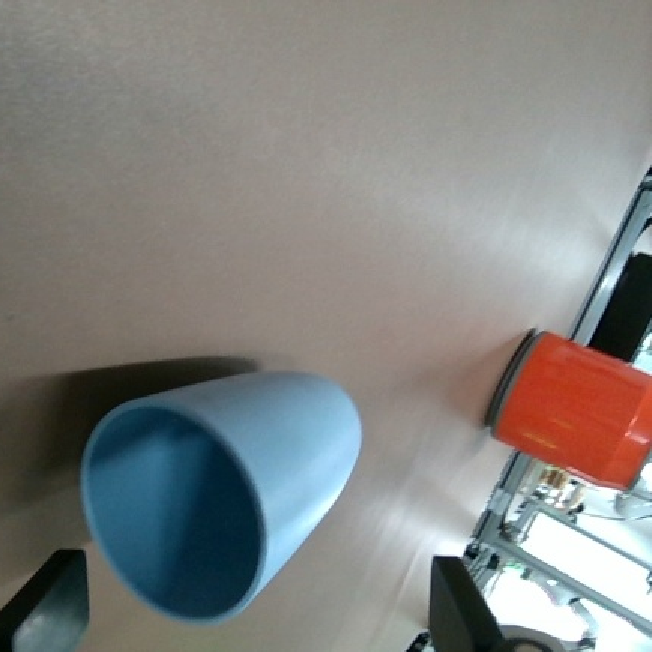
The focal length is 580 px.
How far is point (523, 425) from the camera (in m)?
0.806
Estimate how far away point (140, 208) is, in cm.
17.9
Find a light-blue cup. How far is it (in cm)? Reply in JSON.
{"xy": [212, 476], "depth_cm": 23.4}
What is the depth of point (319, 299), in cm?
29.7
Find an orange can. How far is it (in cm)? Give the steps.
Pixel: (573, 406)
Edge pixels: (556, 464), (604, 355)
Size in pixels = √((604 - 556)² + (464 - 355)²) = 119 px
Physical size ≈ 16.4 cm
Distance from the camera = focal length · physical size / size in pixels = 580 · 16.4 / 119 = 79.9 cm
